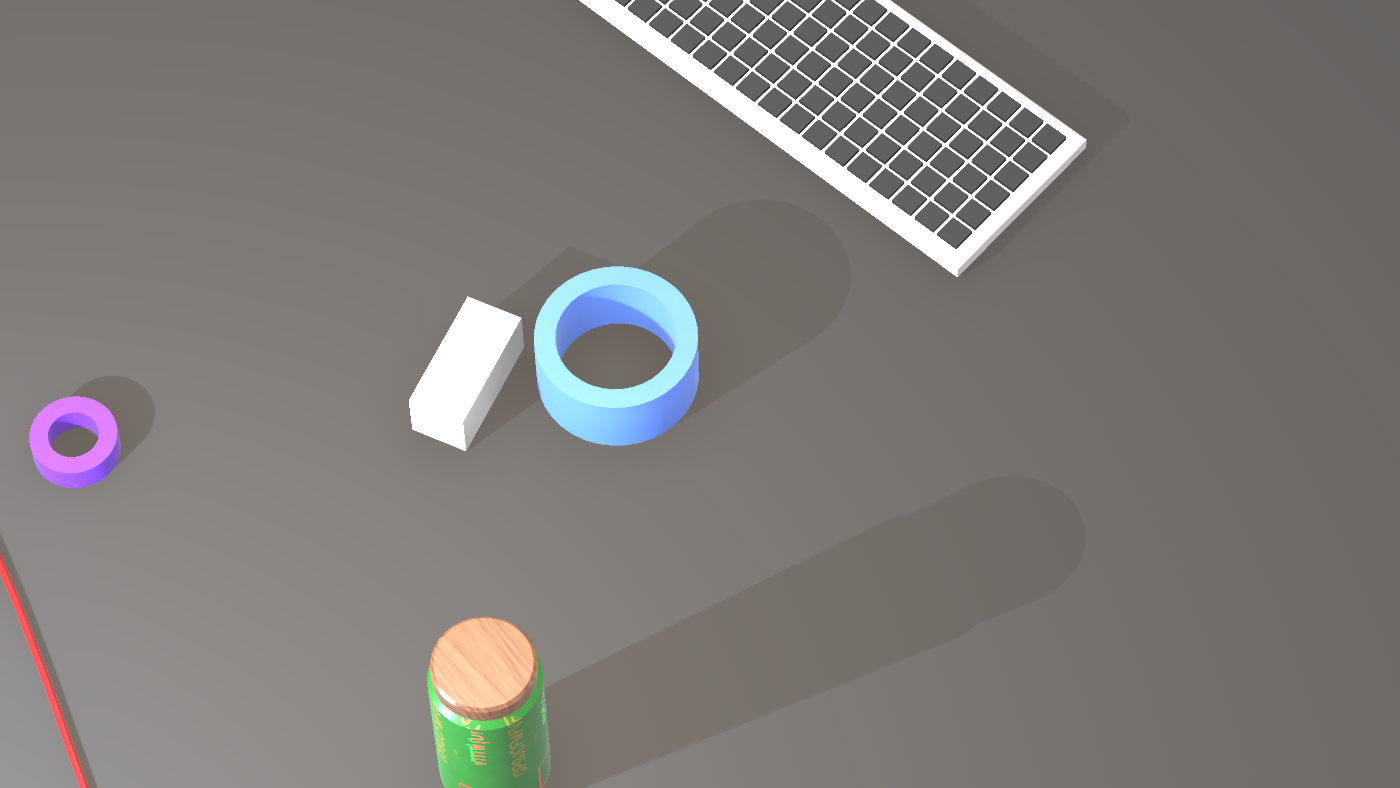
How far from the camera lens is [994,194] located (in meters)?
3.09

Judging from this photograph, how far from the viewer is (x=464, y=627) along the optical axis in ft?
9.19

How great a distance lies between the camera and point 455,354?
3014mm

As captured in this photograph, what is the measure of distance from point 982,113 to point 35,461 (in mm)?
649

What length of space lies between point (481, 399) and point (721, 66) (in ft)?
0.97

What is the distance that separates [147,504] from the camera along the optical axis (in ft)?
9.87

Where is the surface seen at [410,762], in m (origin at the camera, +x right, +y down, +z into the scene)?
(-0.175, 0.223, 2.917)

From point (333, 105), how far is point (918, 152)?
38.5cm

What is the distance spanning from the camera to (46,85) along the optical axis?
3.16 m

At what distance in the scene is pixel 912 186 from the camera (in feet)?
10.17

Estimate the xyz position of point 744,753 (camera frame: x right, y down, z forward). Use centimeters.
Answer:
(2.7, 21.8, 291.7)

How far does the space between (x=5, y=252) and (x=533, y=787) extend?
524 millimetres

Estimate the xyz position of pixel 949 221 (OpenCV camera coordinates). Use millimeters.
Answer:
(160, -111, 3083)

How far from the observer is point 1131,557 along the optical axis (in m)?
2.98

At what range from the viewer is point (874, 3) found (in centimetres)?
316.8

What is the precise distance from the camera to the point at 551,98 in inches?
124.17

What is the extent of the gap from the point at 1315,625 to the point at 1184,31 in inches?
17.45

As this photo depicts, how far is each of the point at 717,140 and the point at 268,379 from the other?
1.102ft
